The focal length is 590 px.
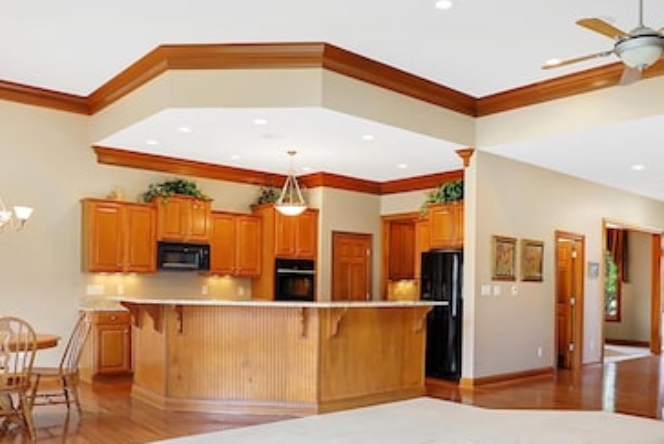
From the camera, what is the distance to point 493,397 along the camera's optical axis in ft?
20.4

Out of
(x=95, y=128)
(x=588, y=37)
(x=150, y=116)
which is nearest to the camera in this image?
(x=588, y=37)

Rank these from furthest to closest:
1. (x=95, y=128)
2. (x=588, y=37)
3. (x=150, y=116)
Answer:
(x=95, y=128)
(x=150, y=116)
(x=588, y=37)

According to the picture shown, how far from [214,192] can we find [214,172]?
0.29 metres

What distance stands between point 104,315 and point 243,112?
3332mm

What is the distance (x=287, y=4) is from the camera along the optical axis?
4.71 m

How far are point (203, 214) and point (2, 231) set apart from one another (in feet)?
7.89

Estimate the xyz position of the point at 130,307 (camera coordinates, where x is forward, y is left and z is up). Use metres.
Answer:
(6.26, 2.09, -0.91)

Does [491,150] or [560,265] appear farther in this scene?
[560,265]

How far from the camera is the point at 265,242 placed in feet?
29.2

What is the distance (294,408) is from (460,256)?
9.86 ft

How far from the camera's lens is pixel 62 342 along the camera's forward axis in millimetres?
7080

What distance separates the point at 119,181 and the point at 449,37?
15.3 ft

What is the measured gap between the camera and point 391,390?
597 cm

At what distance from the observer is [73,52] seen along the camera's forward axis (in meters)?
5.86

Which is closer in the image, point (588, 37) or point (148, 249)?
point (588, 37)

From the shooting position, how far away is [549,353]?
8.05 m

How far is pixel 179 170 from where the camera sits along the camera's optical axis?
834 cm

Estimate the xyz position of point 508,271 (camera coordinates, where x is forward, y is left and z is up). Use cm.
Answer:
(739, -225, -63)

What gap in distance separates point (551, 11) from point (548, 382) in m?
4.60

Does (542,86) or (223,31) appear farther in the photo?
(542,86)

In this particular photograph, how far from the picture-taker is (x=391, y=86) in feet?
19.8

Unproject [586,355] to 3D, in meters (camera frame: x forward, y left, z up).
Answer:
(8.81, -3.94, -2.06)
